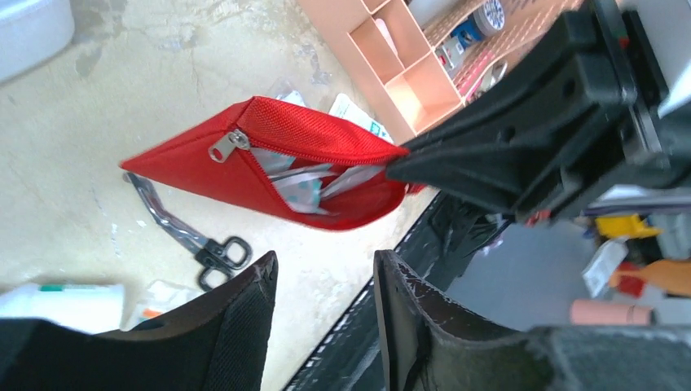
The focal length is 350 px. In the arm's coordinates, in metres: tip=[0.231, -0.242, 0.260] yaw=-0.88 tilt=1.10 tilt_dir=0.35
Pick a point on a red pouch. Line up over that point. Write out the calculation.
Red pouch: pixel (202, 162)
Going straight down, the gripper lands at: (205, 256)
Offset right in the picture: about -0.042 m
Offset up in the picture: about 0.049 m
Picture right, in the arm's axes = (cos(yaw), sin(yaw)) = (cos(-0.88), sin(-0.88)) = (0.637, -0.771)
Picture up, in the arm's axes = (-sin(yaw), cos(yaw)) = (0.771, 0.637)
Move = offset right * picture right + offset up * picture up = -0.042 * (0.637, -0.771) + 0.049 * (0.771, 0.637) = (0.011, 0.064) m
New position = tip + move = (0.231, -0.242) + (0.011, 0.064) = (0.242, -0.178) m
Length of the move = sqrt(0.011^2 + 0.064^2) = 0.065 m
Lined up before the move (within 0.02 m)? 0.065 >= 0.02, so no
